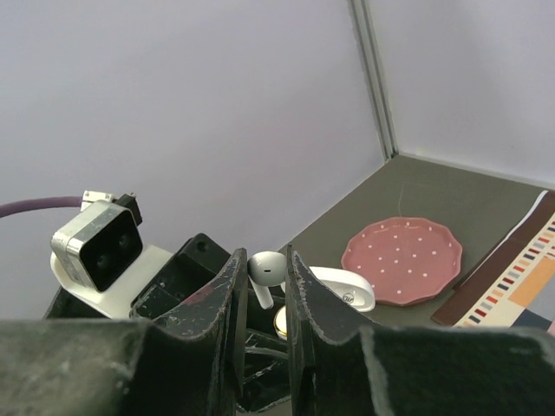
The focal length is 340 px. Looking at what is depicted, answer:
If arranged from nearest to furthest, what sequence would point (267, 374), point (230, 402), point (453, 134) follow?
point (230, 402) < point (267, 374) < point (453, 134)

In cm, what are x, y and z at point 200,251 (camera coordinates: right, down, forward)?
(-5.1, 2.7, 22.6)

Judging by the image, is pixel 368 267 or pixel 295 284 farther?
pixel 368 267

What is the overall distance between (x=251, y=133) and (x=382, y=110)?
360mm

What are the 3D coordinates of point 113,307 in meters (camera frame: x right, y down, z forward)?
(-0.098, 0.058, 0.202)

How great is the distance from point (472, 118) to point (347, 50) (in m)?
0.298

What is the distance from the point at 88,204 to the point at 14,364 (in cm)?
21.5

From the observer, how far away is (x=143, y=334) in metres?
0.033

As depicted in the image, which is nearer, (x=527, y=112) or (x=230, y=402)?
(x=230, y=402)

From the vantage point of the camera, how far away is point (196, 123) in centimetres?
61.8

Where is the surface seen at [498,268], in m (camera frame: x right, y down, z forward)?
(0.340, 0.088, 0.517)

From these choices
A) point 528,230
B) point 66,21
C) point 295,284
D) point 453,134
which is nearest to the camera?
point 295,284

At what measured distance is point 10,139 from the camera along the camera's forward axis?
1.575ft

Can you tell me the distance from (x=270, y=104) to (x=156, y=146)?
0.242 meters

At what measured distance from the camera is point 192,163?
2.085 ft

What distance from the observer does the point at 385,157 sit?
35.85 inches

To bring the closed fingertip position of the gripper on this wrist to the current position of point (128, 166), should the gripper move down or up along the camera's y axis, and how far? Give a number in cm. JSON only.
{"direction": "up", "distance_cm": 9.5}

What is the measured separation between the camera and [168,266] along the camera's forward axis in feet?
0.724

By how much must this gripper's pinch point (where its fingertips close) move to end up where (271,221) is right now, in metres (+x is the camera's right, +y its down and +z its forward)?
(-0.009, 0.004, 0.628)

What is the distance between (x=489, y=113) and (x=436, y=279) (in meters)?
0.351

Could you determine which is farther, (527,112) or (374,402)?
(527,112)

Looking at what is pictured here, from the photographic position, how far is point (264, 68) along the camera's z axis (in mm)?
654

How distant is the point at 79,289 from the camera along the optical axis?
20.3cm

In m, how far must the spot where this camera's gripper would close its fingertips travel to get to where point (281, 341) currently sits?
0.064

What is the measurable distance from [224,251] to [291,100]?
0.546m

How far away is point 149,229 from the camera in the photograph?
24.88 inches

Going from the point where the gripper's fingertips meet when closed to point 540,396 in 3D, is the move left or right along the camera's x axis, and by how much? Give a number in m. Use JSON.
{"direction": "right", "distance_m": 0.027}
